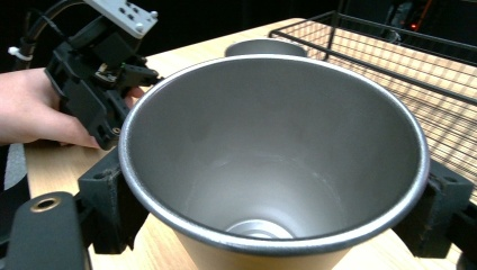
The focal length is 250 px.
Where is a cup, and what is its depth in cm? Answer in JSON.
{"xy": [270, 169], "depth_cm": 12.9}
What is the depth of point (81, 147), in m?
0.254
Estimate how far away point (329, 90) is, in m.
0.095
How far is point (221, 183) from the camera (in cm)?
12.6
